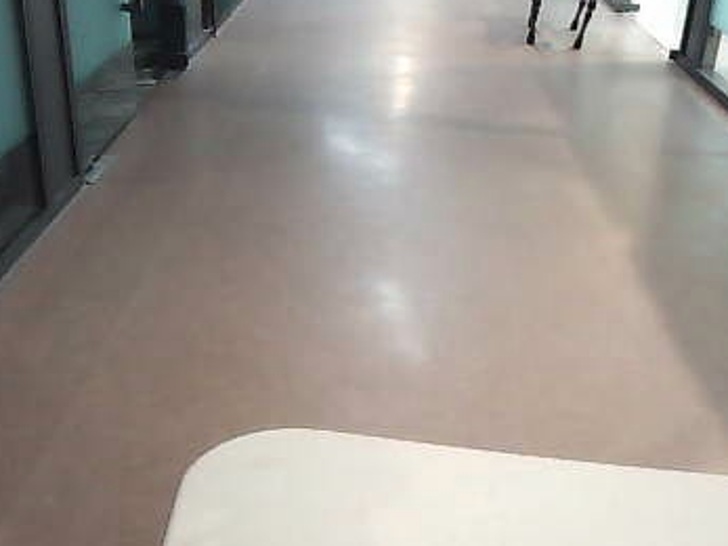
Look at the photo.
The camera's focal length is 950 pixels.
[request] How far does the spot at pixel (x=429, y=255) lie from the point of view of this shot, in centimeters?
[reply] Around 224.2 centimeters
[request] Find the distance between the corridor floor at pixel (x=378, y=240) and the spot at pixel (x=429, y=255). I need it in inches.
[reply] Around 5.4 inches
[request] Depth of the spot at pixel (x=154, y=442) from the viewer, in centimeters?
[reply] Around 153.2 centimeters
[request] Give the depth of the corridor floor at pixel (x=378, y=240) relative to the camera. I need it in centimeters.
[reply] Around 230.2 centimeters
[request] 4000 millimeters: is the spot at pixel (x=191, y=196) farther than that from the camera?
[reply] No
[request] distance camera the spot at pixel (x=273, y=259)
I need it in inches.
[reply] Around 85.7 inches
